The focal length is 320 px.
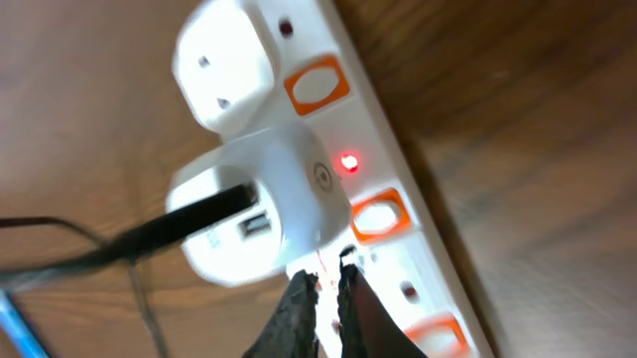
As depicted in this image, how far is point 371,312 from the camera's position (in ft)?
0.22

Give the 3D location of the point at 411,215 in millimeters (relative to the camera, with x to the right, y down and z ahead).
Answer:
(36, 14, 121)

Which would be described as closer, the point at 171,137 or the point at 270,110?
the point at 270,110

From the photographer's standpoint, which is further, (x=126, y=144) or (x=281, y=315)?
(x=126, y=144)

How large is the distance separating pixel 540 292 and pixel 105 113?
271mm

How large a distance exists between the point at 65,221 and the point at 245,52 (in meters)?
0.29

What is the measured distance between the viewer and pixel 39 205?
32.1 centimetres

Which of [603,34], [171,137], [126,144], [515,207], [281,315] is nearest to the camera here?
[281,315]

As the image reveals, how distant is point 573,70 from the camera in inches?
3.98

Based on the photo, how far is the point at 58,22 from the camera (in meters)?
0.22

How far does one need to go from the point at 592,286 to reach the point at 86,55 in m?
0.30

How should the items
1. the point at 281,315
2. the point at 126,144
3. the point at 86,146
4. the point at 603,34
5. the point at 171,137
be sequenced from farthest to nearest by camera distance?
the point at 86,146, the point at 126,144, the point at 171,137, the point at 603,34, the point at 281,315

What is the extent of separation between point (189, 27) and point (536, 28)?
128mm

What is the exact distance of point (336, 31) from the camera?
4.74 inches

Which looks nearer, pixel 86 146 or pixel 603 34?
pixel 603 34

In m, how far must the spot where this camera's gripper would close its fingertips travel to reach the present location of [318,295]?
0.05

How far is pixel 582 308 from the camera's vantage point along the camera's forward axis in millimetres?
118

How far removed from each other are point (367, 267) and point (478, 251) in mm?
46

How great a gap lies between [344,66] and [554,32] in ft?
0.22

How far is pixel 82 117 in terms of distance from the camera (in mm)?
240

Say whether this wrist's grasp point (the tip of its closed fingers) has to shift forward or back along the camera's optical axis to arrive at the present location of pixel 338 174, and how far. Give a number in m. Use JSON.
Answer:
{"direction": "forward", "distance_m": 0.027}

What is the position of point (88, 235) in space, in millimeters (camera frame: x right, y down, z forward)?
(-205, 52, 288)

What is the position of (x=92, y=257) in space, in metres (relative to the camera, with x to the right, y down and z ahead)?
(-0.052, 0.018, 0.074)

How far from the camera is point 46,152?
0.28m

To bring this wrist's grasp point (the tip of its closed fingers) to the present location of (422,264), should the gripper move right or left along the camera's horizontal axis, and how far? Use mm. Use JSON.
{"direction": "right", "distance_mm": 41}

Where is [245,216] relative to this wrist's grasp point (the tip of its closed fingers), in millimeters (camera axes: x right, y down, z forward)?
(-23, -22, 11)

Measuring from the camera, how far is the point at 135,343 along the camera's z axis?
303 millimetres
